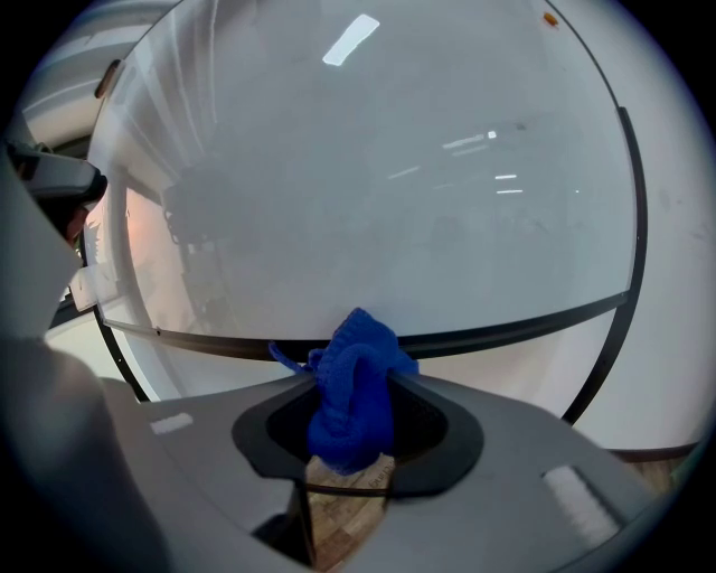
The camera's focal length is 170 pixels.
Estimate, in the real 3D scene, the distance from pixel (433,197) to the blue cloth located at (352,386).
1) 11.6 centimeters 2) 22.1 centimeters
Answer: 1)
how far away is pixel (247,150) from the camera in this shot
1) 33.1 centimeters 2) 8.0 centimeters 3) 16.3 centimeters
Answer: 2)
Give the 3D distance separating pixel (403,185) and pixel (276,339).
1) 3.4 centimeters 2) 6.7 centimeters 3) 1.7 centimeters 4) 13.2 centimeters
Answer: 4)
Estimate depth: the blue cloth located at (352,386).
1) 8.6 centimeters 2) 17.3 centimeters 3) 12.2 centimeters
Answer: 1)
What's the distance from my viewpoint to pixel (432,252)?
1) 4.7 centimeters 2) 9.4 centimeters
Answer: 2)
checking depth order, pixel (276,339) or pixel (403,185) nearer the camera?
1) pixel (276,339) 2) pixel (403,185)
Answer: 2)
Find the depth of pixel (433,197).
1) 8.5 centimeters 2) 4.8 centimeters 3) 2.7 centimeters 4) 1.5 centimeters
Answer: 1)
How far from pixel (432,252) is pixel (247,150)?
1) 13.4 centimeters 2) 31.7 centimeters 3) 20.6 centimeters
Answer: 1)
